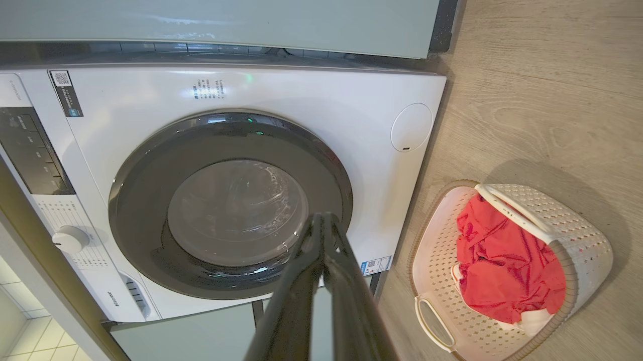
Operator: Tell me if the white dial would slide into a 8 cm opening without touching the sides. Format: JSON
Robot: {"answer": true}
Operator: For the white dial and the handle @ (x=532, y=224), whose distance to the camera is larger? Format: JSON
Robot: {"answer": "white dial"}
Operator: Measure the white dial @ (x=70, y=238) to the laundry basket @ (x=480, y=342), straight line. Use centimetres. Format: JSON
Robot: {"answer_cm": 77.2}
Operator: What's the distance from my viewpoint to the laundry basket? Use centimetres. Format: JSON
Robot: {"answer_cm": 41.7}
